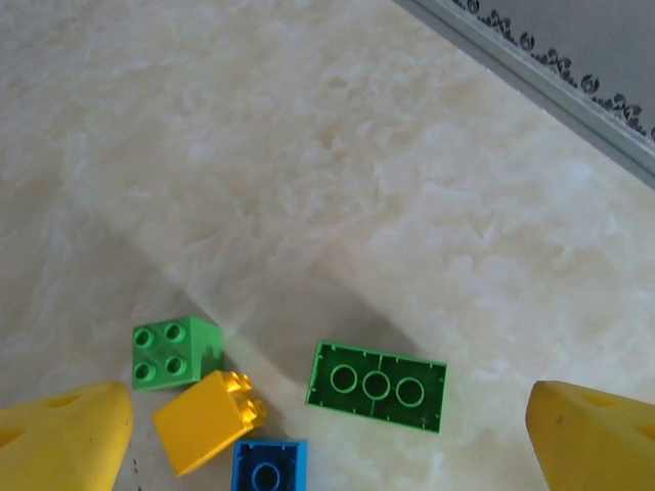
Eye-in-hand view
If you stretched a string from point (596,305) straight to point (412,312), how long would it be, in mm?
~95 mm
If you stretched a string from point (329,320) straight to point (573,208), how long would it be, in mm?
~154 mm
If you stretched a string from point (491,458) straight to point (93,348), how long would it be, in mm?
~232 mm
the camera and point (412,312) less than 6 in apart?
No
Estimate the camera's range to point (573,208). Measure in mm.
229 mm.
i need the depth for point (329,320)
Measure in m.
Roughly 0.228 m from the viewpoint.
